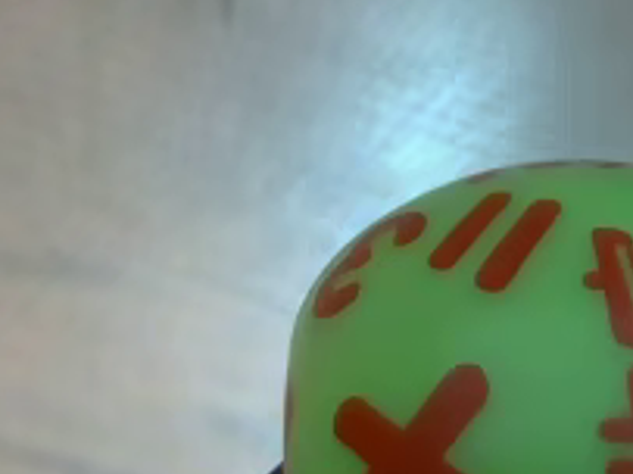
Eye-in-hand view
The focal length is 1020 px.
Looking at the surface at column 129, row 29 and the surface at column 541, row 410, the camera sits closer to the surface at column 541, row 410.
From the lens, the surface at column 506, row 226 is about 0.078 metres away.
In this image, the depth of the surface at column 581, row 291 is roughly 0.071 metres.
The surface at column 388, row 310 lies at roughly 0.078 metres from the camera.
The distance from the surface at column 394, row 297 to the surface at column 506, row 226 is 0.010 metres.
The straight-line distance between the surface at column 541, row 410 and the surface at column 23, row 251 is 0.226 metres.
